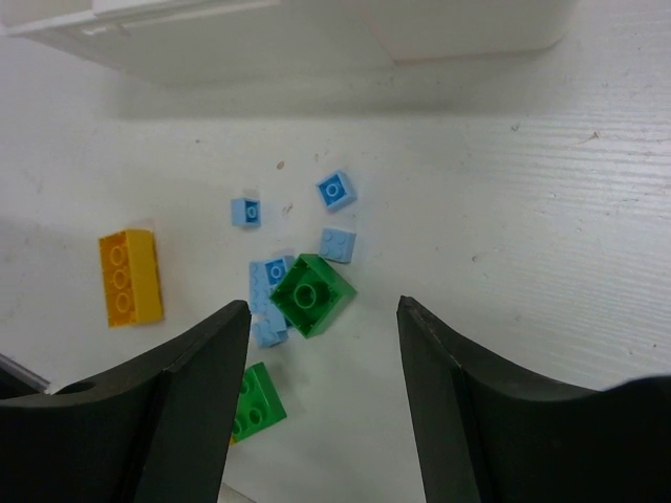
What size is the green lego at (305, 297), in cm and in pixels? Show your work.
Physical size ≈ 3.5 cm
Endpoints: (287, 318), (333, 269)
Size in the image = √((333 − 287)² + (318 − 269)²) = 67 px
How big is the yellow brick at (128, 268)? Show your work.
Physical size ≈ 6.3 cm
Endpoints: (124, 231), (136, 323)
Size in the image = √((136 − 124)² + (323 − 231)²) = 93 px
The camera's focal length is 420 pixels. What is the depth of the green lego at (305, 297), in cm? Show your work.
Depth = focal length × physical size ÷ size in the image = 420 × 3.5 ÷ 67 = 21.9 cm
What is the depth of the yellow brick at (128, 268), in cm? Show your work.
Depth = focal length × physical size ÷ size in the image = 420 × 6.3 ÷ 93 = 28.5 cm
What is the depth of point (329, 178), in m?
0.22
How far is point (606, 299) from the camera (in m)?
0.17
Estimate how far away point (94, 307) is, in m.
0.32
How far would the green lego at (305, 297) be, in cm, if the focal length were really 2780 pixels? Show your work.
Depth = focal length × physical size ÷ size in the image = 2780 × 3.5 ÷ 67 = 145.2 cm
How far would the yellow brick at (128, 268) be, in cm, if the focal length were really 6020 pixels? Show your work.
Depth = focal length × physical size ÷ size in the image = 6020 × 6.3 ÷ 93 = 407.8 cm
